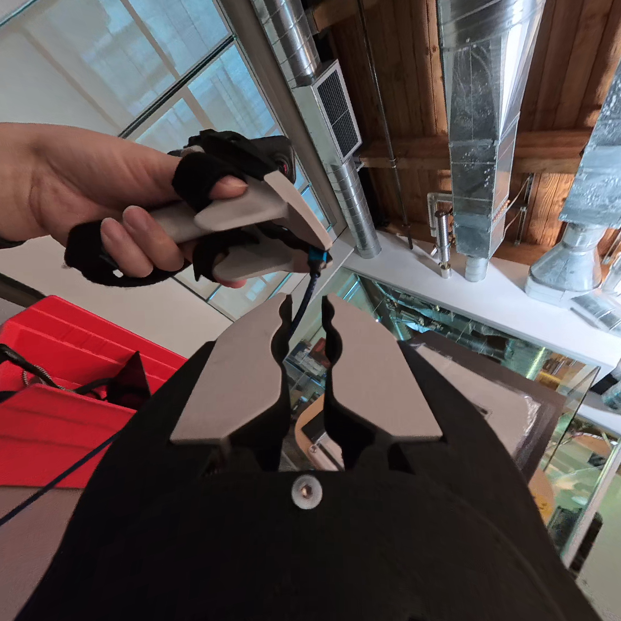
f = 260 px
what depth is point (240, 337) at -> 9.7 centimeters
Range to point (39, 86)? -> 176.9 centimeters
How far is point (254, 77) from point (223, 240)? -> 332.1 centimeters
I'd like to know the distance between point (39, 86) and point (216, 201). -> 282.0 centimeters
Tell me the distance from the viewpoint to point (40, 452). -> 22.7 centimeters
